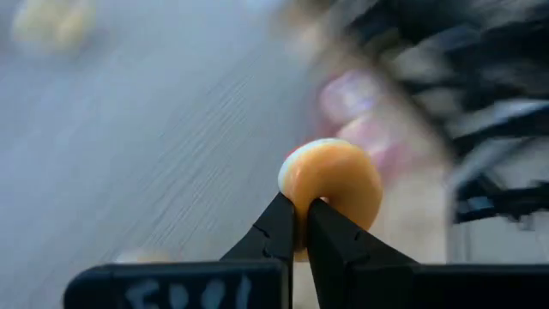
(1) Of the small orange donut at (333, 178) and point (133, 257), which lies nearer to the camera?
Solution: the small orange donut at (333, 178)
(2) Of point (0, 116) and point (269, 23), which lies nearer to the camera?
Solution: point (0, 116)
(3) Of point (463, 258) and point (32, 85), which lies nearer to the camera?
Solution: point (32, 85)
(4) How far is point (0, 116) to the small orange donut at (333, 178)?
Solution: 28.8 centimeters
(5) Find out if point (62, 56) is farther than 10 centimeters from the camera
Write 1 for yes and 0 for no.
Solution: 1
(6) Find the distance between point (194, 244) and the camera.
Solution: 27.0 centimeters
